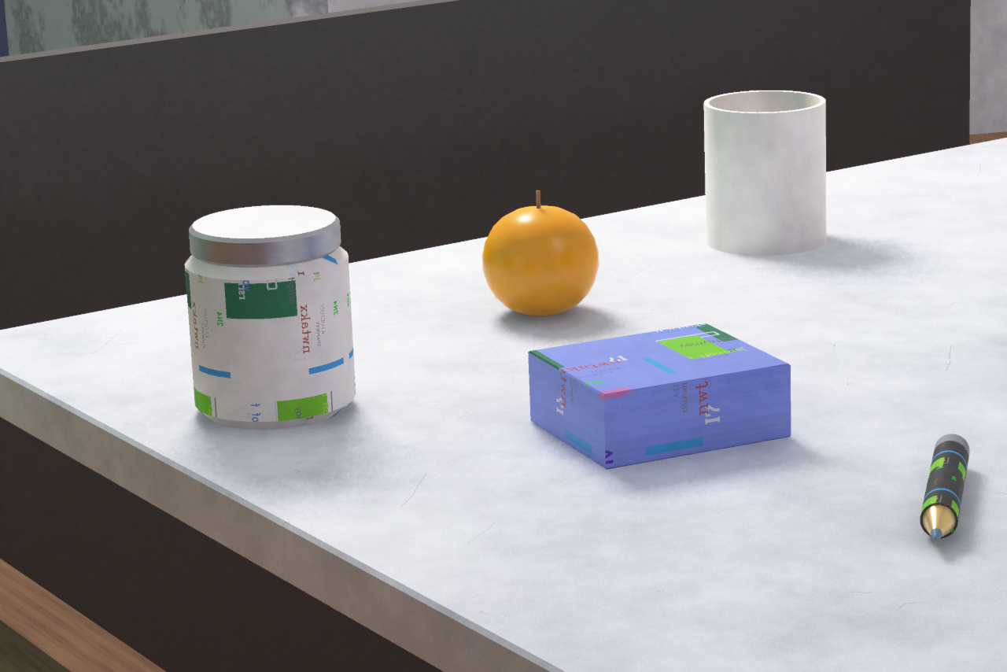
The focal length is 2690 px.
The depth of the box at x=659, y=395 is 1.28 m.
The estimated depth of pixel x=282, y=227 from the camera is 1.35 m.
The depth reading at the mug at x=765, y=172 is 1.65 m.
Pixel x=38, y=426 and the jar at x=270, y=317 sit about 0.19 m from each other.
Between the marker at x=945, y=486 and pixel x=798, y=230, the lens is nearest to the marker at x=945, y=486.
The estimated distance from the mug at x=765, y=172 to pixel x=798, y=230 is 0.04 m.
